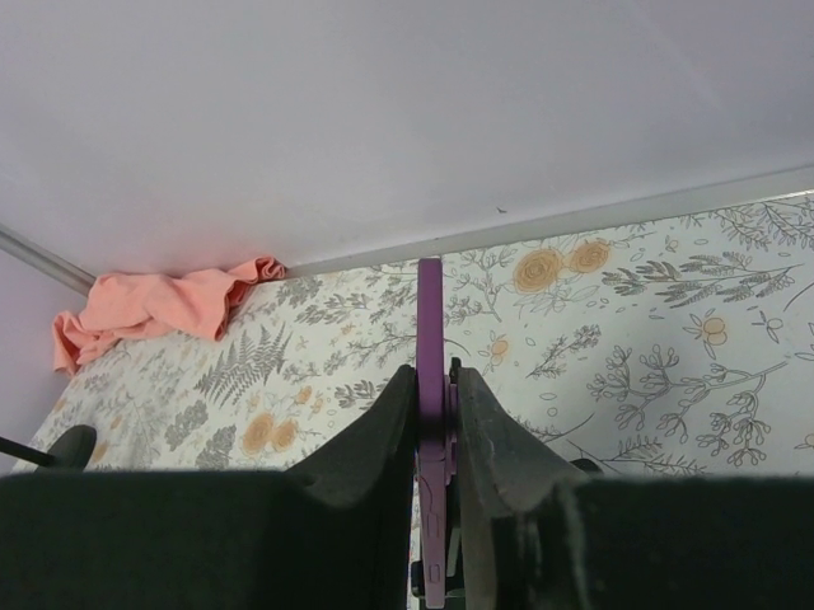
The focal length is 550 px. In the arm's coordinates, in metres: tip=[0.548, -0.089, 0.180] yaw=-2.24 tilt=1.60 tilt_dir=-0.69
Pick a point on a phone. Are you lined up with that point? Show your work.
Phone: at (429, 305)
Spot straight below the gripper: (647, 553)
Error right in the image ~ 0.002 m
Error up in the image ~ 0.020 m
Image right, in the arm's axes = (cos(yaw), sin(yaw)) = (cos(-2.24), sin(-2.24)) = (-0.620, -0.784)
Image up, in the arm's axes = (-sin(yaw), cos(yaw)) = (0.784, -0.620)
Move = error right * image right + error up * image up = 0.002 * (-0.620, -0.784) + 0.020 * (0.784, -0.620) = (0.014, -0.014) m
New position = tip + move = (0.548, -0.089) + (0.014, -0.014) = (0.562, -0.103) m
Distance to move = sqrt(0.014**2 + (-0.014)**2) = 0.01980 m
Lined up (within 0.02 m)? 0.01980 < 0.02, so yes
